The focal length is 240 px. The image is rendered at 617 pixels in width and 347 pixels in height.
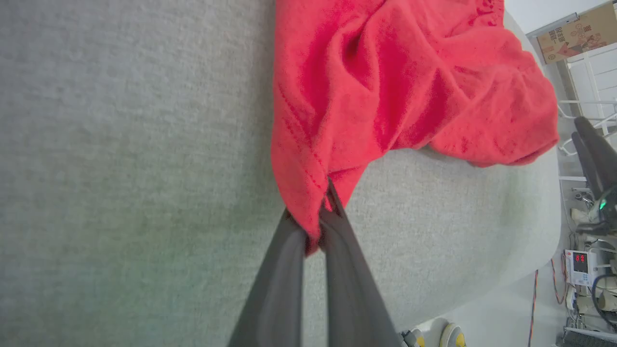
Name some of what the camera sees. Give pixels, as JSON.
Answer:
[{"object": "red garment", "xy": [385, 82]}]

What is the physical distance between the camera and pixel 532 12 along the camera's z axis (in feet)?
3.408

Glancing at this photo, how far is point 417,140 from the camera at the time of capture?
19.8 centimetres

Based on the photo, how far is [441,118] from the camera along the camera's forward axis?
19.0cm
